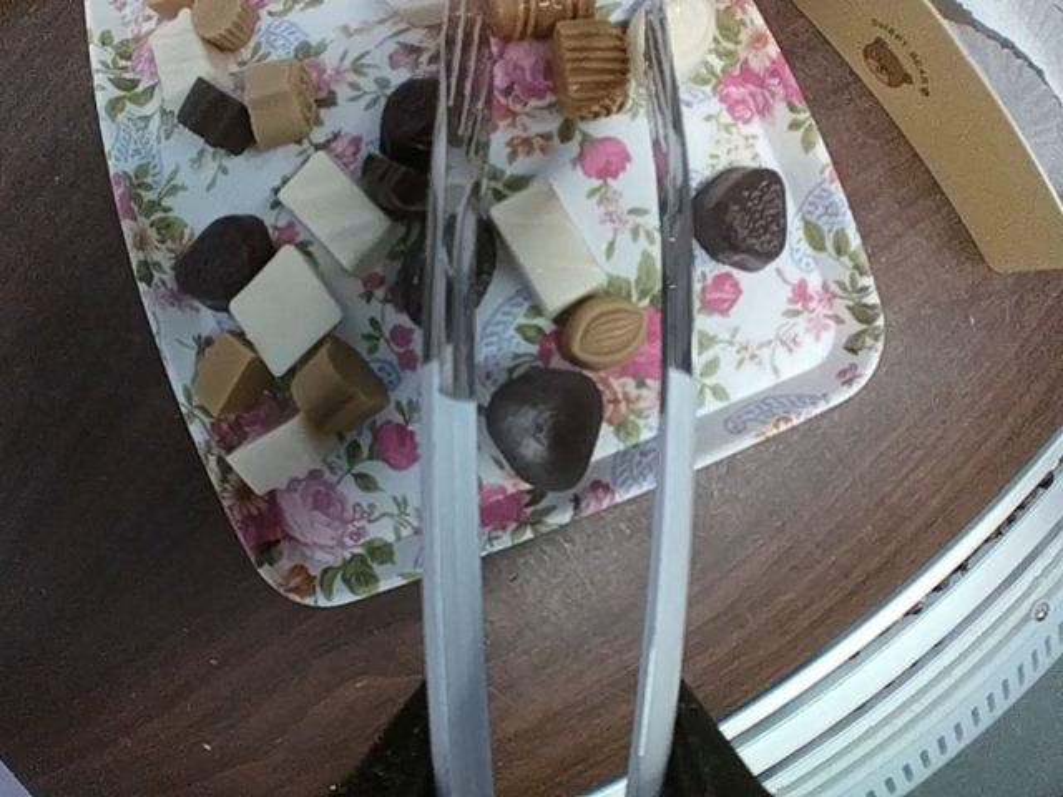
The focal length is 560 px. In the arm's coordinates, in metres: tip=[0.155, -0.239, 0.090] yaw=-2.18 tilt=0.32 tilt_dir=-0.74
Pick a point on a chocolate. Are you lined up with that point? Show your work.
Chocolate: pixel (545, 424)
Spot straight below the gripper: (540, 552)
Offset right in the image ≈ 0.001 m
Offset up in the image ≈ 0.044 m
Image right, in the arm's axes = (cos(yaw), sin(yaw)) = (cos(-2.18), sin(-2.18)) = (-0.572, -0.820)
Image up, in the arm's axes = (-sin(yaw), cos(yaw)) = (0.820, -0.572)
Move = offset right × image right + offset up × image up = 0.001 × (-0.572, -0.820) + 0.044 × (0.820, -0.572) = (0.036, -0.026) m
Goal = tip + move = (0.155, -0.239) + (0.036, -0.026) = (0.191, -0.265) m
Length of the move = √(0.036² + (-0.026)²) = 0.044 m
Lined up (within 0.02 m)? 0.044 ≥ 0.02, so no
